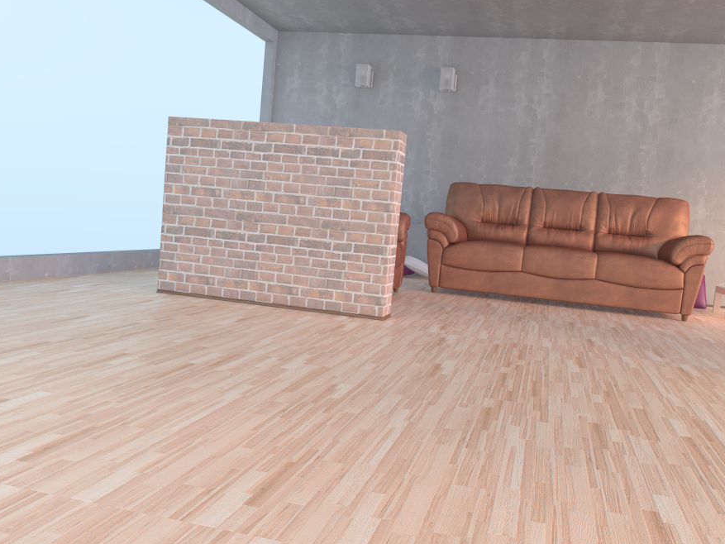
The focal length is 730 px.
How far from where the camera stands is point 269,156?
4.24m

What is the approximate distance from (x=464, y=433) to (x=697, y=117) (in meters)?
6.08

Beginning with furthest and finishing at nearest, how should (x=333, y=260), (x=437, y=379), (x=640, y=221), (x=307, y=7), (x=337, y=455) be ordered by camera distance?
(x=307, y=7)
(x=640, y=221)
(x=333, y=260)
(x=437, y=379)
(x=337, y=455)

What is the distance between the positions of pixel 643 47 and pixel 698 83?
62 centimetres

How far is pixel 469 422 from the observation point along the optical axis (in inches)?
85.2

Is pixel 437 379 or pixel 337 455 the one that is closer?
pixel 337 455

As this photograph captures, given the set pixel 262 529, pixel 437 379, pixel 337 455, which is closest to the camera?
pixel 262 529

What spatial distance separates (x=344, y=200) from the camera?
13.6 ft

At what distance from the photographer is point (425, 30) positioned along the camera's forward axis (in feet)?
24.3

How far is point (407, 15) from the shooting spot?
6922 millimetres

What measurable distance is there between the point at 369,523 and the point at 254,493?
0.25 meters

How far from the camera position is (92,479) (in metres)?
1.47

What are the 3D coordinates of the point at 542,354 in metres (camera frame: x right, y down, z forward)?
(0.86, 0.39, 3.48)

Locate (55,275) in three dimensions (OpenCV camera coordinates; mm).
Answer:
(-2002, 25, 4782)

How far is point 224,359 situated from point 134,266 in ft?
10.6

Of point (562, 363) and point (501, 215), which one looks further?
point (501, 215)

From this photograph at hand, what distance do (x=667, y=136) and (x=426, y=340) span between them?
468cm

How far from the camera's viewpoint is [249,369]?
102 inches

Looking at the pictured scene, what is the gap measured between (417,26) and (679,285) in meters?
3.59

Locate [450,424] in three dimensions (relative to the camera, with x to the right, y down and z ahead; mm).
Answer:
(257, 443, 2121)

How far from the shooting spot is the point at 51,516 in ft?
4.24

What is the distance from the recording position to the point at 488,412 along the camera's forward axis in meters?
2.30

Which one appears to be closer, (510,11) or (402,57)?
(510,11)
